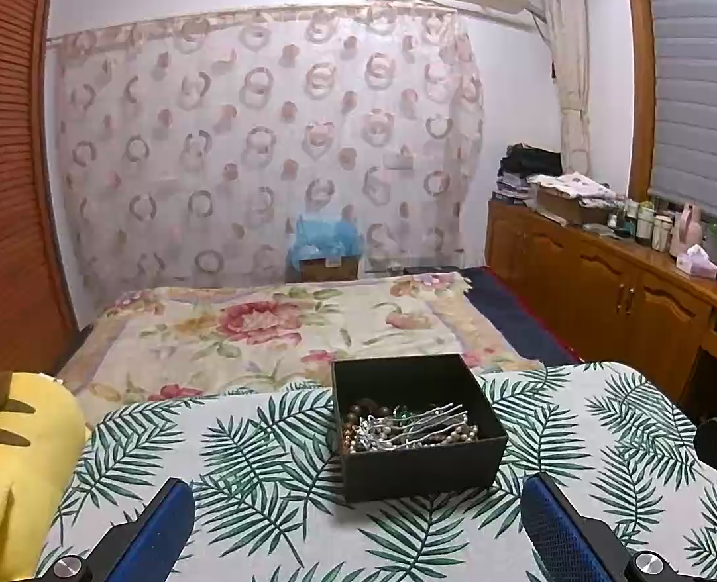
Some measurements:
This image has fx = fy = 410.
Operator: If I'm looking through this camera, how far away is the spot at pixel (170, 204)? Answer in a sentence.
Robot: I'd estimate 1.96 metres.
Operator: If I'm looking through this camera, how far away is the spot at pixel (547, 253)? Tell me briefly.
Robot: 1.85 metres or so.
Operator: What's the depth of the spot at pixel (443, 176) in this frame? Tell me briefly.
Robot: Approximately 2.20 metres.
